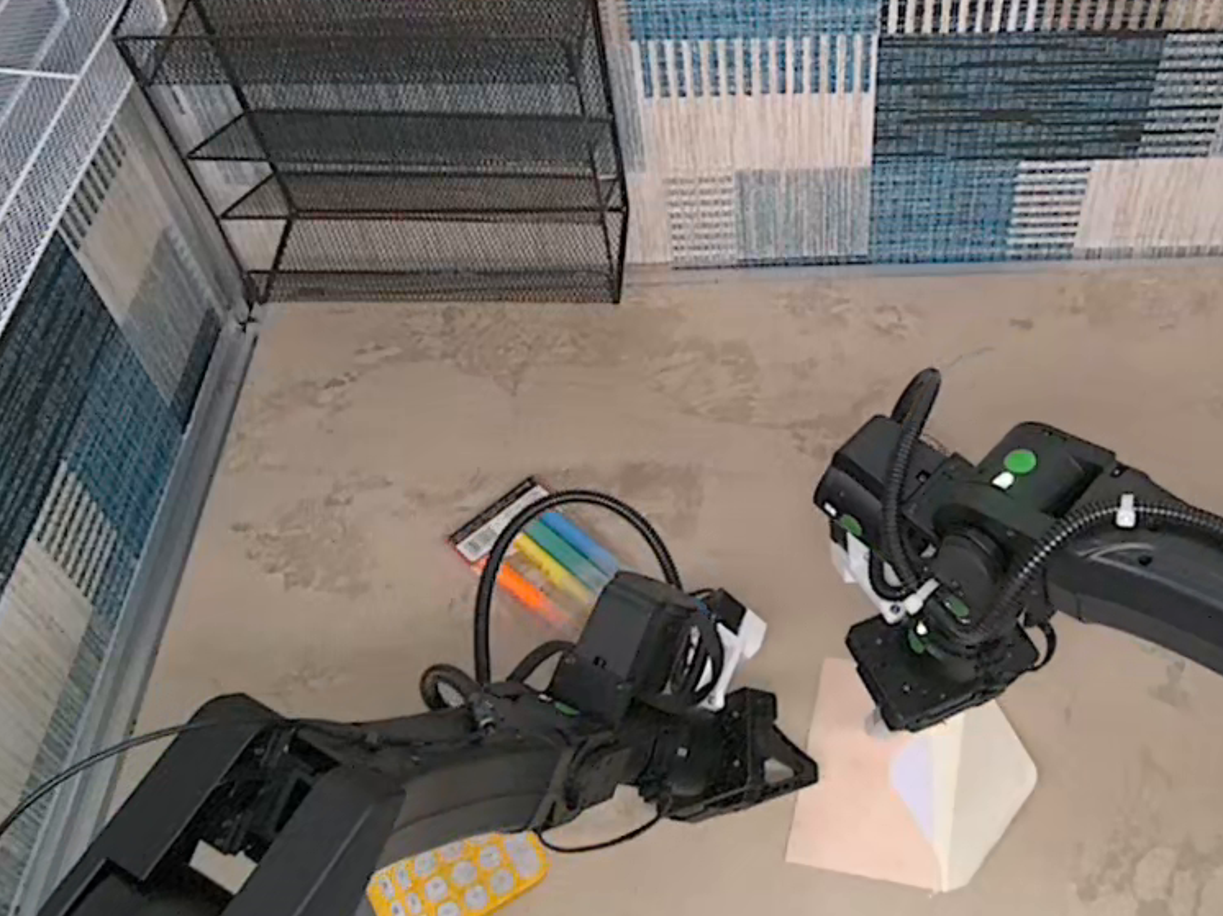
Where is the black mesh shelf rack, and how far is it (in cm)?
(366, 115), 111.2 cm
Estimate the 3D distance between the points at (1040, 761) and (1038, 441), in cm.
36.9
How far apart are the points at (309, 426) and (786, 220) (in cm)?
48.3
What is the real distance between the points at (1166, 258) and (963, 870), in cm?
66.9
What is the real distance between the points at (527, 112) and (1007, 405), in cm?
50.8
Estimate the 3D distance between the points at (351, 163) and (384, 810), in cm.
80.8
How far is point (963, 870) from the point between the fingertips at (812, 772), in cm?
12.2
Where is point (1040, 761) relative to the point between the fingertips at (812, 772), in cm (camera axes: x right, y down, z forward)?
16.2, -0.8, 0.1
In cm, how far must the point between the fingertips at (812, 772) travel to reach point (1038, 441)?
38.4
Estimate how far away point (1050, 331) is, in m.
1.189
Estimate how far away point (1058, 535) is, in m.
0.561
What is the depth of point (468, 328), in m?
1.189
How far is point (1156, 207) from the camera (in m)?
1.217
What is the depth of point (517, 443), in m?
1.117
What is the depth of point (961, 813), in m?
0.888
